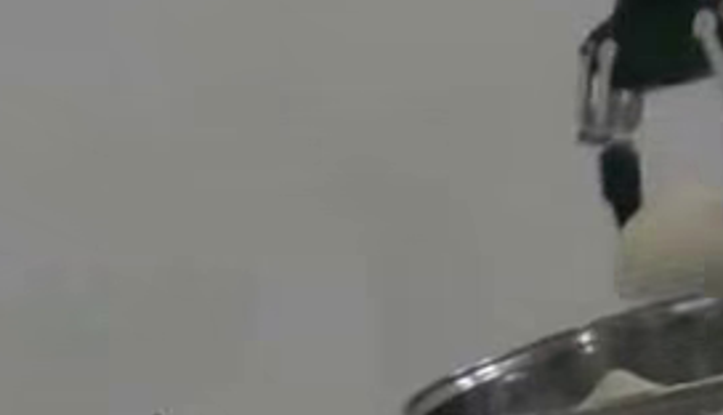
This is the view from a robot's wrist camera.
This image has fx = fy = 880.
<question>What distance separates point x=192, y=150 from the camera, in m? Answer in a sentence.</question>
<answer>I'd say 0.709 metres.</answer>
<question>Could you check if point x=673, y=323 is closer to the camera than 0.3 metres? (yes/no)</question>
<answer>no</answer>
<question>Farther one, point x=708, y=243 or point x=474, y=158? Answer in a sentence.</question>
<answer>I think point x=474, y=158.</answer>
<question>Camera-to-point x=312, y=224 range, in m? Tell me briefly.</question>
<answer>Around 0.729 metres.</answer>
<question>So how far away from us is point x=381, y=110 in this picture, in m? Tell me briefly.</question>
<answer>Approximately 0.755 metres.</answer>
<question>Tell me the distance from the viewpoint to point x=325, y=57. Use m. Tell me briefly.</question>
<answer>Close to 0.747 metres.</answer>
